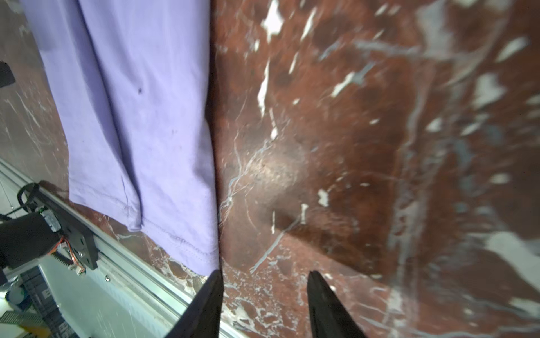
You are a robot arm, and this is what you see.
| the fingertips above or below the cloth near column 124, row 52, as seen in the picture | below |
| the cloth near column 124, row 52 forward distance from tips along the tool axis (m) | 0.09 |
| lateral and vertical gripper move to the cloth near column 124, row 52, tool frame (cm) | 9 to the left, 10 up |
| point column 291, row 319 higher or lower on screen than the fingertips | lower |
